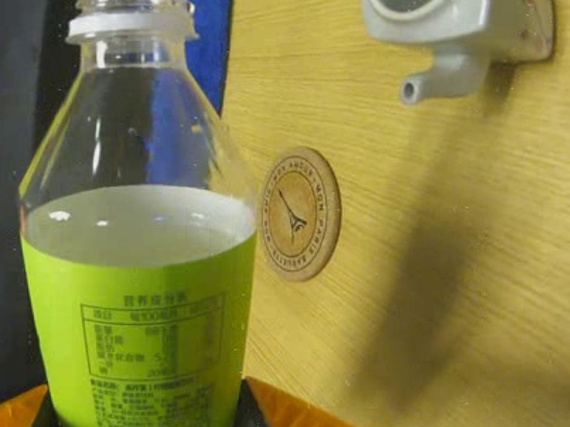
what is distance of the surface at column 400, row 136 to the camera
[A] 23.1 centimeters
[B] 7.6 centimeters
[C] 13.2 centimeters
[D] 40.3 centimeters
A
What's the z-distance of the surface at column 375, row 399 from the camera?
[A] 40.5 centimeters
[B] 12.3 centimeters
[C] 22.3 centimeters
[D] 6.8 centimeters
C
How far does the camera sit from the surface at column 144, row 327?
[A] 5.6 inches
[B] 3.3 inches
B
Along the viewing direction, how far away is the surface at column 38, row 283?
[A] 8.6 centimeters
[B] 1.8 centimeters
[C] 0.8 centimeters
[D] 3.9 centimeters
A
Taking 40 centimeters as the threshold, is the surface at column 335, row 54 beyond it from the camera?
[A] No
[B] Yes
A
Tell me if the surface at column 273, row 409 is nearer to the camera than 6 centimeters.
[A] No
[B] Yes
A
